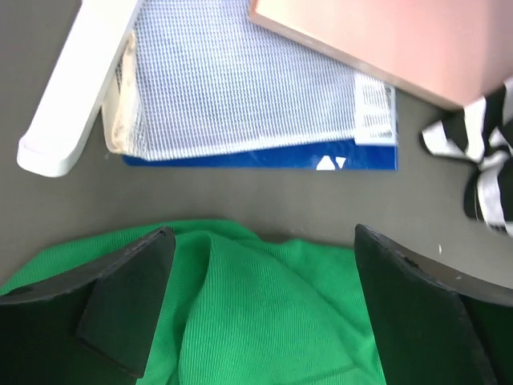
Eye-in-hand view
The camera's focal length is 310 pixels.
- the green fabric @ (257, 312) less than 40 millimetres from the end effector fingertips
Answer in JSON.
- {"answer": false}
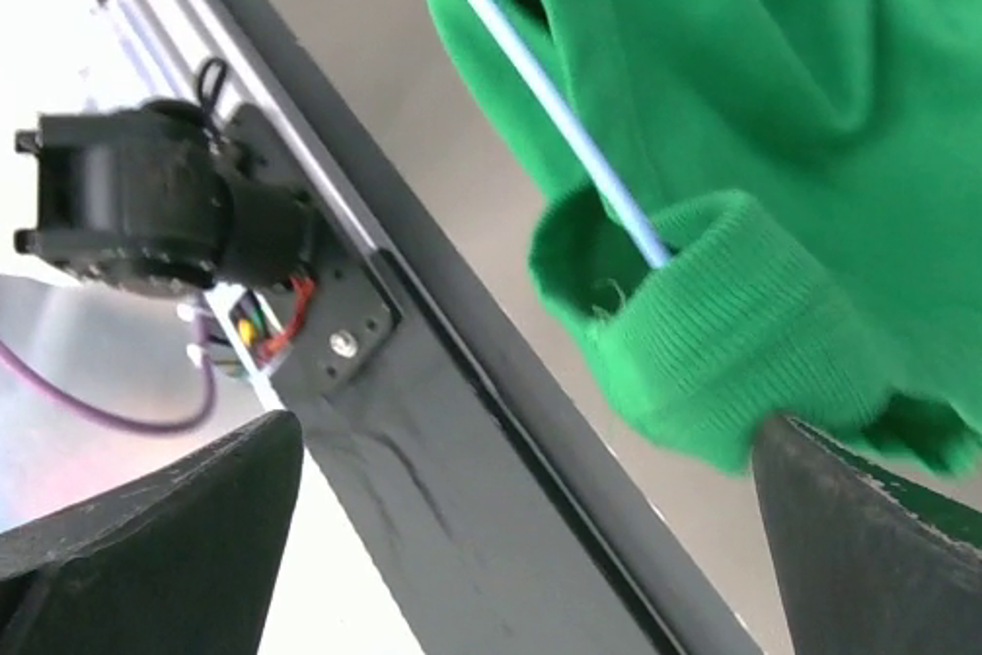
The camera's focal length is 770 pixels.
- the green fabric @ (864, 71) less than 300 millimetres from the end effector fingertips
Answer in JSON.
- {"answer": true}
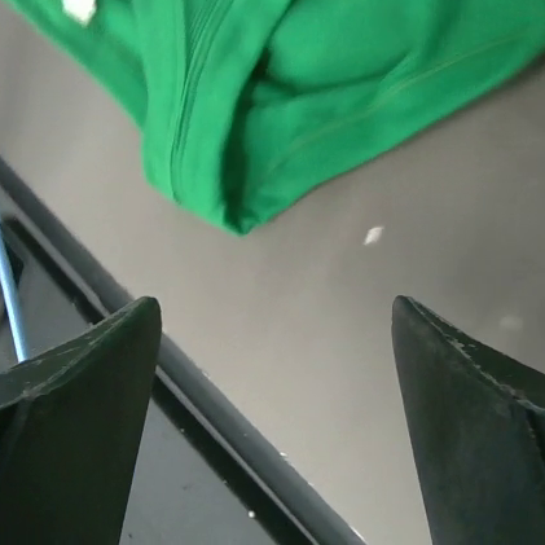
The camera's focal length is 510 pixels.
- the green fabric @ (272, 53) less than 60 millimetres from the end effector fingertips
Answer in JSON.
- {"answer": false}
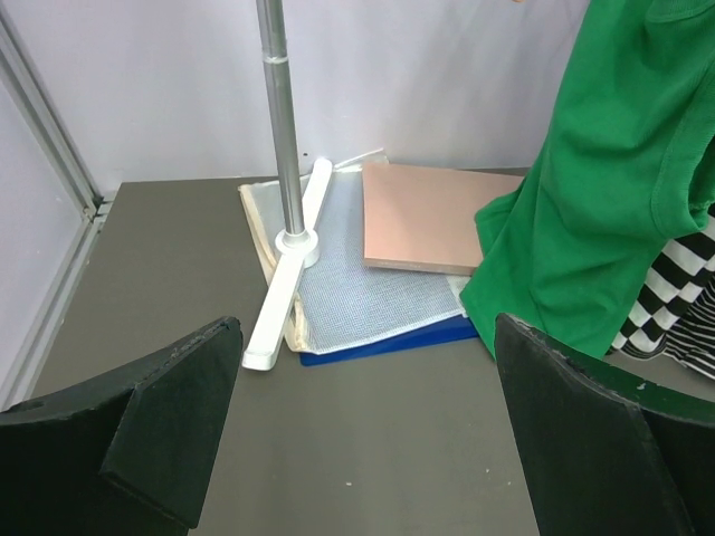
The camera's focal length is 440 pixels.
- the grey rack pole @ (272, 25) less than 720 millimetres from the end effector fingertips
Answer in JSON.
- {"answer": true}
